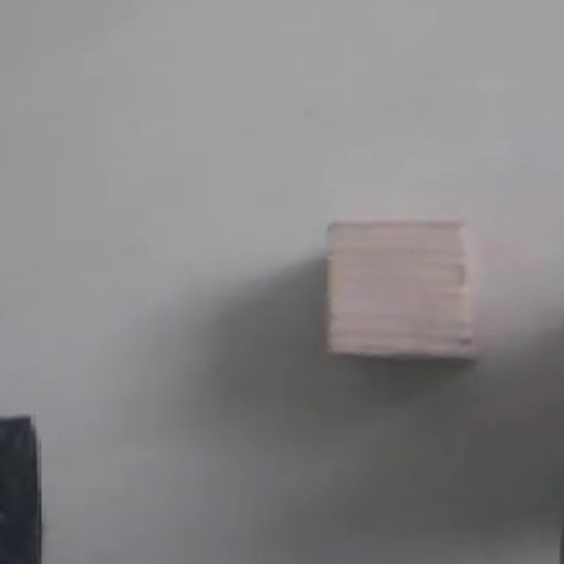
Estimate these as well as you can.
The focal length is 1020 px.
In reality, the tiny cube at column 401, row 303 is 5.0cm wide.
